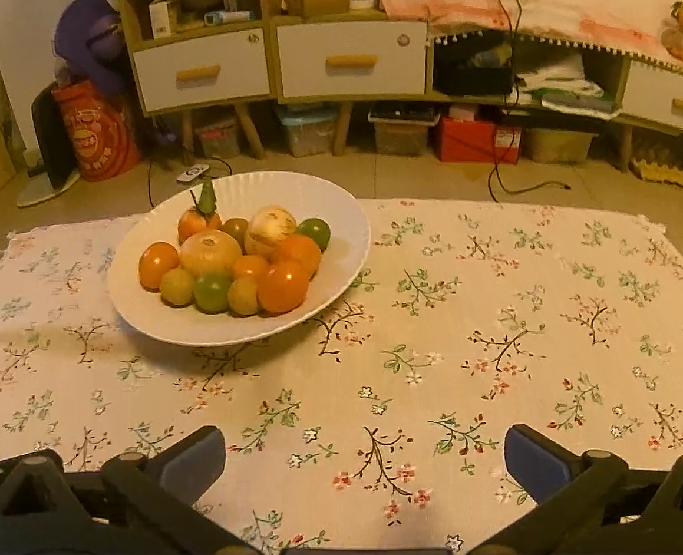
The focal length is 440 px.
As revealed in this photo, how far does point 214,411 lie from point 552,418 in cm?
21.9

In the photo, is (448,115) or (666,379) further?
(448,115)

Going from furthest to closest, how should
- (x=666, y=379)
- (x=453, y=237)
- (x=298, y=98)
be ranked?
(x=298, y=98)
(x=453, y=237)
(x=666, y=379)

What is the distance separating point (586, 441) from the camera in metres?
0.226

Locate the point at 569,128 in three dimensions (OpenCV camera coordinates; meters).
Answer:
(0.626, -0.436, 1.060)

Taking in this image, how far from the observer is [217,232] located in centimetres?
34.0

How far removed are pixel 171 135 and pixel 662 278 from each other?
116.9 cm

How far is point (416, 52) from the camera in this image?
0.969 m

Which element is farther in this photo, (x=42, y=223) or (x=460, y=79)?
(x=42, y=223)

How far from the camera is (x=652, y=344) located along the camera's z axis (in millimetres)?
279

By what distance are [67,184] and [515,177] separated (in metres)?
1.408

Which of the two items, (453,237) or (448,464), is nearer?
(448,464)

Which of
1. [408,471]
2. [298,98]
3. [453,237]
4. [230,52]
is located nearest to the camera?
[408,471]

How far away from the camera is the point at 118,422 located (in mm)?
265

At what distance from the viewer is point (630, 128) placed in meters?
1.043

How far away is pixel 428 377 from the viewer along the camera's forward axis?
27.4cm

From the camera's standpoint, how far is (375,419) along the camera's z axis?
0.832ft

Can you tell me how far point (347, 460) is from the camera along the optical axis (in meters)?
0.234

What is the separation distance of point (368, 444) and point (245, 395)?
0.091 meters

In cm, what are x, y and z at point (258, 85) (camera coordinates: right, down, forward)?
(-21.8, -50.2, 105.1)

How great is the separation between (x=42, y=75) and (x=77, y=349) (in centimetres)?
156.0

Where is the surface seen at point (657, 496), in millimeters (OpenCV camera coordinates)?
(57, 38, 56)

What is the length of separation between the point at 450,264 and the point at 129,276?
0.857ft
